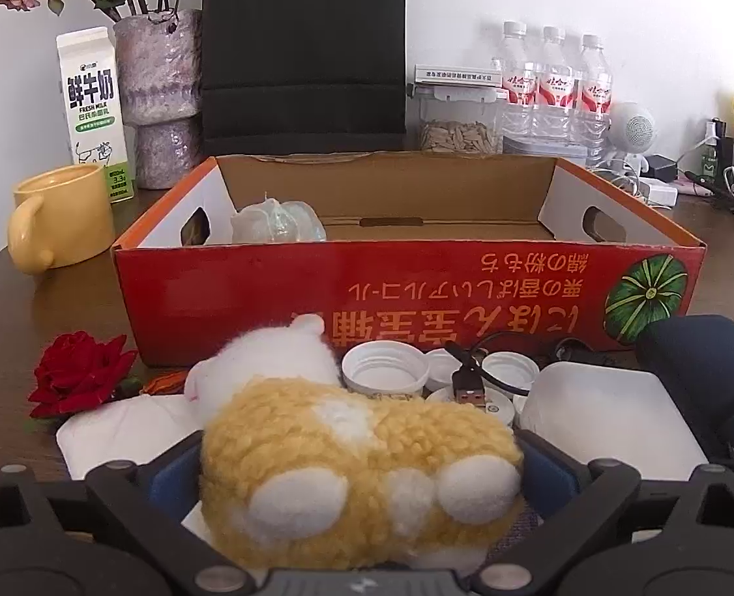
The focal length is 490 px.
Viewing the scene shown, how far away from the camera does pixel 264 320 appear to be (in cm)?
23.6

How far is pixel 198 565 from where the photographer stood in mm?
60

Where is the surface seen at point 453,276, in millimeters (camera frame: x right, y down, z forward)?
(41, -10, 231)

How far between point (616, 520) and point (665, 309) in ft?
0.72

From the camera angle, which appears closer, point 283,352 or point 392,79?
point 283,352

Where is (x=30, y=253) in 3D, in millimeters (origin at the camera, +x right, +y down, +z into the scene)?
(-273, -39, 327)

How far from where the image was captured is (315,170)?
0.42 m

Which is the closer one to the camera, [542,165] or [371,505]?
[371,505]

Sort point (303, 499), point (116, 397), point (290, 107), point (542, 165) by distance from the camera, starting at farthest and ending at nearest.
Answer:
point (290, 107) → point (542, 165) → point (116, 397) → point (303, 499)

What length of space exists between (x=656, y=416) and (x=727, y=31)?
0.86m

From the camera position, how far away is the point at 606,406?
15.7 centimetres

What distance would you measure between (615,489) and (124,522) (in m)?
0.09

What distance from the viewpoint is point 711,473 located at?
8.0cm

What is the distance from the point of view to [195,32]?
527 millimetres

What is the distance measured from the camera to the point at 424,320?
0.794 ft

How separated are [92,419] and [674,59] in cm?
89.0

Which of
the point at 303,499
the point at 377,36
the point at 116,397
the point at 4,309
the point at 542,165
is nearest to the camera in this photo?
the point at 303,499

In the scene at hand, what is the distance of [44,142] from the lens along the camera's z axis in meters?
0.65

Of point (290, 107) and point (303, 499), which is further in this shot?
point (290, 107)

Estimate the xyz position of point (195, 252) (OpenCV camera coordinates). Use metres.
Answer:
(-0.079, -0.022, 0.216)

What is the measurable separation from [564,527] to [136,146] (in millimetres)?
666

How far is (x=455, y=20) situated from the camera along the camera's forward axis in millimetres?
610

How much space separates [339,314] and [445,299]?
0.171ft
